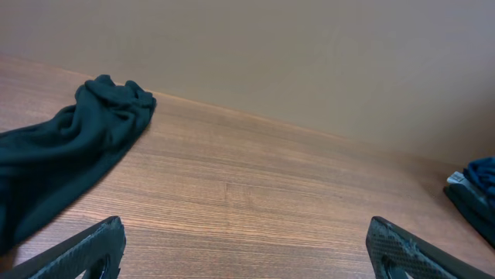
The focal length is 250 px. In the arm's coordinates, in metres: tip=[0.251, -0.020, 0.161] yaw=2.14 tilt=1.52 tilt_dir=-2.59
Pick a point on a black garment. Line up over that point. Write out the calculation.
Black garment: pixel (59, 153)
Spot straight below the gripper: below the image
Gap right in the image: about -0.176 m
Gap up in the image: about 0.163 m
Image right, in the arm's axes = (cos(yaw), sin(yaw)) = (cos(2.14), sin(2.14)) = (-0.539, 0.842)
Image up, in the arm's axes = (-sin(yaw), cos(yaw)) = (-0.842, -0.539)
Move = gap right * image right + gap up * image up = -0.176 * (-0.539, 0.842) + 0.163 * (-0.842, -0.539) = (-0.042, -0.236) m
Target = tip + move = (0.251, -0.020) + (-0.042, -0.236) = (0.209, -0.256) m
Length of the move = sqrt((-0.042)^2 + (-0.236)^2) = 0.240 m
Lined up to begin with (within 0.02 m)? 0.240 >= 0.02, so no
